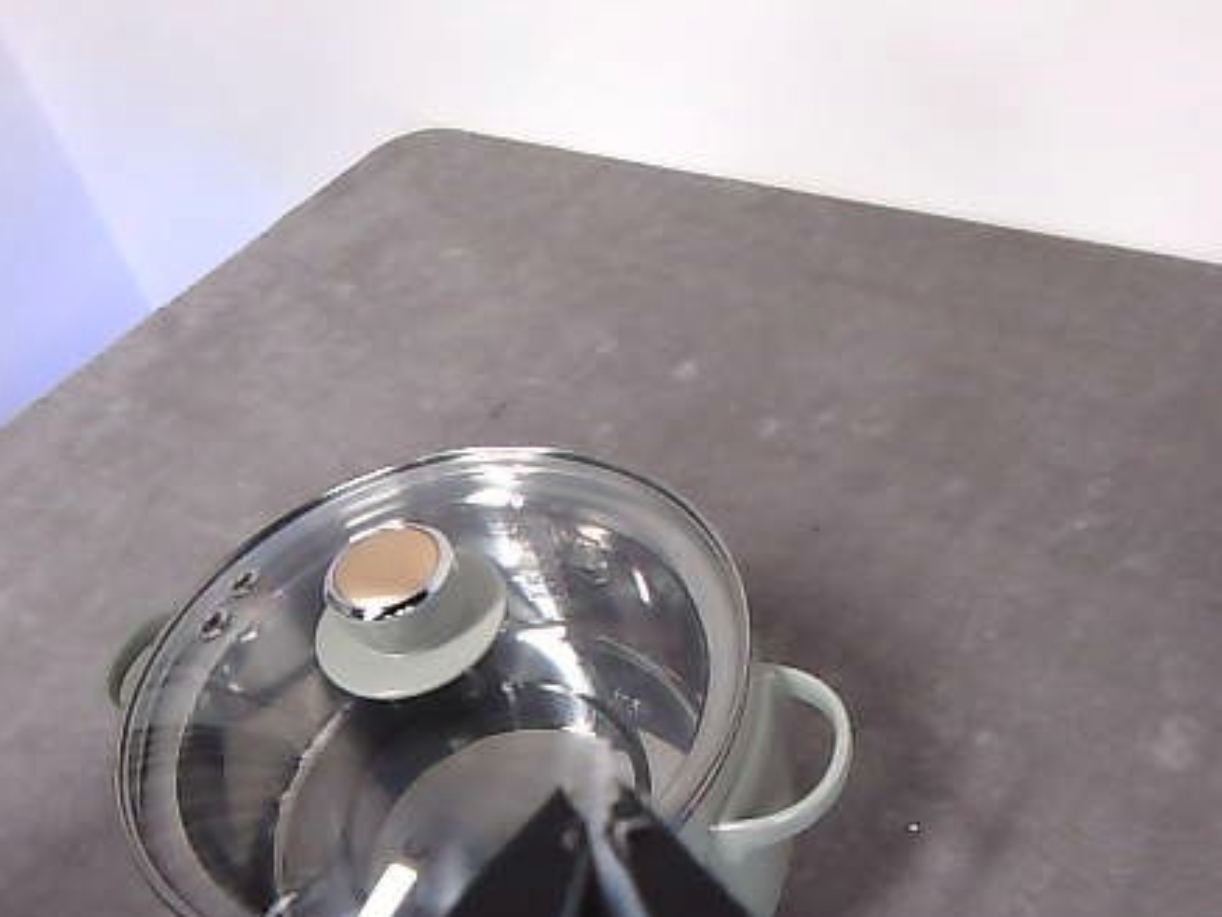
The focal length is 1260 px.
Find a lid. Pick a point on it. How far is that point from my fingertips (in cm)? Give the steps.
Where the fingertips would meet: pixel (594, 815), depth ≈ 13.4 cm
Lid: pixel (476, 633), depth ≈ 42.9 cm
Ahead = object depth - fingertip depth = 42.9 - 13.4 = 29.5 cm
Right of the fingertips ≈ -4.0 cm
Down from the fingertips ≈ -0.5 cm
Total distance = √(ahead² + right² + down²) = √(29.5² + (-4.0)² + (-0.5)²) = 29.8 cm
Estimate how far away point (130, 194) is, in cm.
155.3
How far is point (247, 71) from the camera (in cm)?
123.7
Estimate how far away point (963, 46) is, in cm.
76.2
